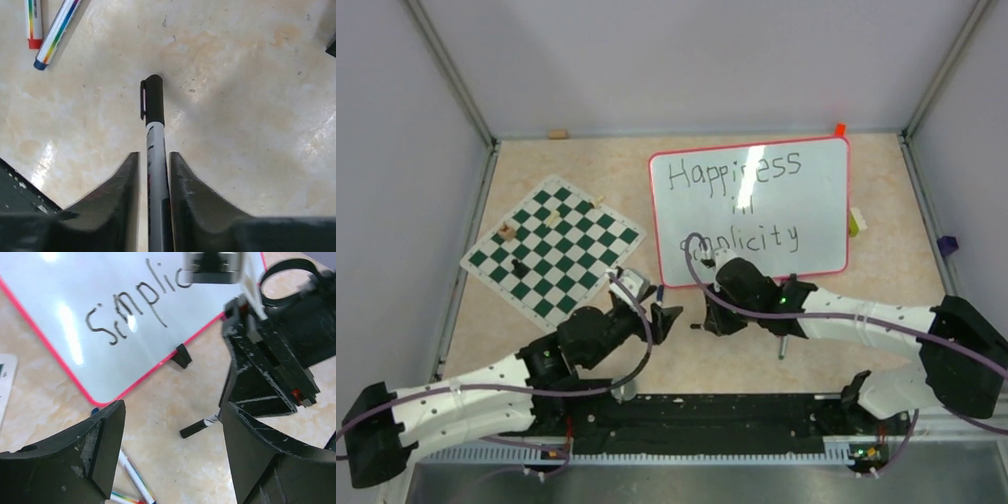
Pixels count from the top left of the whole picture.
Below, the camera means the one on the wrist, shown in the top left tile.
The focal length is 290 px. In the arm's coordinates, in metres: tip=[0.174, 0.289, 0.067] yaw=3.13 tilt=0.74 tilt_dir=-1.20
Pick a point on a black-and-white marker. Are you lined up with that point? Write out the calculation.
Black-and-white marker: pixel (153, 109)
Going straight down, the gripper lands at: (183, 133)
Gap right in the image ≈ -0.010 m
Gap up in the image ≈ 0.021 m
Image right, in the arm's axes = (cos(yaw), sin(yaw)) = (cos(3.13), sin(3.13)) = (-1.000, 0.012)
Image up, in the arm's axes = (-sin(yaw), cos(yaw)) = (-0.012, -1.000)
Move = gap right × image right + gap up × image up = -0.010 × (-1.000, 0.012) + 0.021 × (-0.012, -1.000) = (0.010, -0.021) m
Goal = tip + move = (0.174, 0.289) + (0.010, -0.021) = (0.184, 0.268) m
Distance to move = √(0.010² + (-0.021)²) = 0.023 m
Lined up (within 0.02 m)? 0.023 ≥ 0.02, so no
